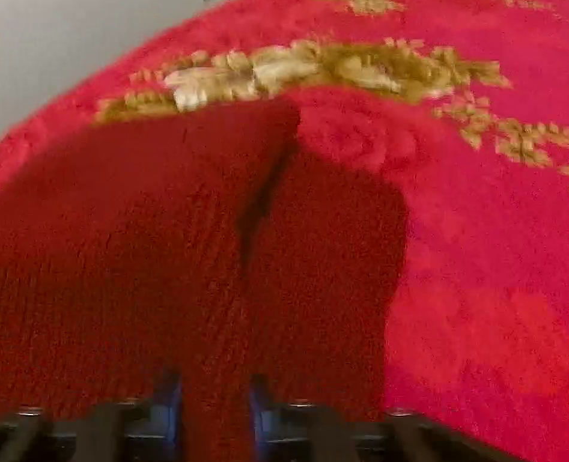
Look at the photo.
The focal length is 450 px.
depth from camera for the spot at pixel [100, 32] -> around 62.3 inches
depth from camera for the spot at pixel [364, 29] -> around 26.2 inches
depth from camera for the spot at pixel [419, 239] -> around 11.5 inches
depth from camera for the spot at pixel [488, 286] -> around 10.0 inches
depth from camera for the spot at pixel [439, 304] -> around 9.9 inches
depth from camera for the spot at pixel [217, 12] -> around 36.1 inches
